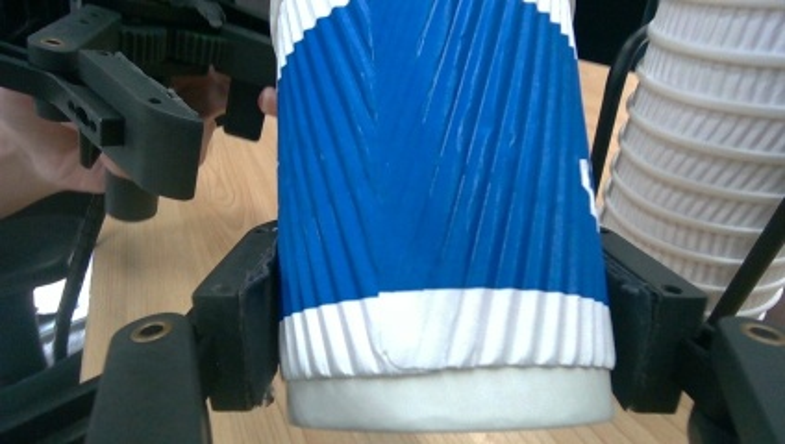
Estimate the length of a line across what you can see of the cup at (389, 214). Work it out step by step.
Actual size: about 5.4 cm
Edge pixels: (278, 218), (593, 209)
Apparent size = sqrt((593 - 278)^2 + (218 - 209)^2) = 315 px
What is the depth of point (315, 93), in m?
0.067
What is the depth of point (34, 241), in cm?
33.3
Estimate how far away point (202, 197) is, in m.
0.343
